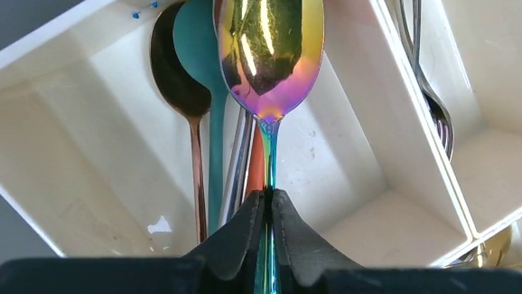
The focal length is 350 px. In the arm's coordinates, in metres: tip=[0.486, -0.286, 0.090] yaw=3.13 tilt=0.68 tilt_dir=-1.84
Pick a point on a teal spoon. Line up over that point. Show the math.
Teal spoon: at (193, 30)
Going straight down, the gripper lands at: (248, 165)
Offset right in the picture: about -0.028 m
Offset up in the picture: about 0.073 m
Picture right, in the arm's axes = (cos(yaw), sin(yaw)) = (cos(3.13), sin(3.13)) = (-1.000, 0.012)
Picture up, in the arm's axes = (-sin(yaw), cos(yaw)) = (-0.012, -1.000)
Move = offset right * picture right + offset up * picture up = -0.028 * (-1.000, 0.012) + 0.073 * (-0.012, -1.000) = (0.027, -0.073) m
Target = tip + move = (0.486, -0.286) + (0.027, -0.073) = (0.513, -0.359) m
Distance to move = sqrt(0.027^2 + (-0.073)^2) = 0.078 m
Lined up to begin with (within 0.02 m)? 0.078 >= 0.02, so no
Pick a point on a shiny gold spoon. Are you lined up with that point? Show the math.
Shiny gold spoon: at (272, 25)
Going straight down, the gripper lands at: (248, 165)
Offset right in the picture: about 0.000 m
Offset up in the picture: about 0.067 m
Picture right, in the arm's axes = (cos(yaw), sin(yaw)) = (cos(3.13), sin(3.13)) = (-1.000, 0.012)
Picture up, in the arm's axes = (-sin(yaw), cos(yaw)) = (-0.012, -1.000)
Move = offset right * picture right + offset up * picture up = 0.000 * (-1.000, 0.012) + 0.067 * (-0.012, -1.000) = (-0.001, -0.067) m
Target = tip + move = (0.486, -0.286) + (-0.001, -0.067) = (0.485, -0.353) m
Distance to move = sqrt((-0.001)^2 + (-0.067)^2) = 0.067 m
Lined up (within 0.02 m)? 0.067 >= 0.02, so no
